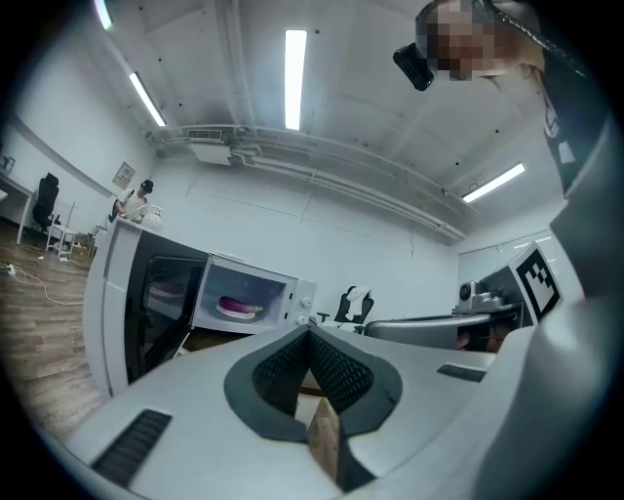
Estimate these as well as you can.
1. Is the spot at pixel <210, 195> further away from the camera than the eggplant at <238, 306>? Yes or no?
Yes.
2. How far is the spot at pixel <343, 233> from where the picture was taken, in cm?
272.7cm.
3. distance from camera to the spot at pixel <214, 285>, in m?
0.600m.
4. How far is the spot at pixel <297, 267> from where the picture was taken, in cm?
250.1cm.
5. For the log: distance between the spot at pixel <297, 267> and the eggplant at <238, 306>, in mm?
2000mm.
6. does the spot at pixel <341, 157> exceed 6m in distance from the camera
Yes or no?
No.
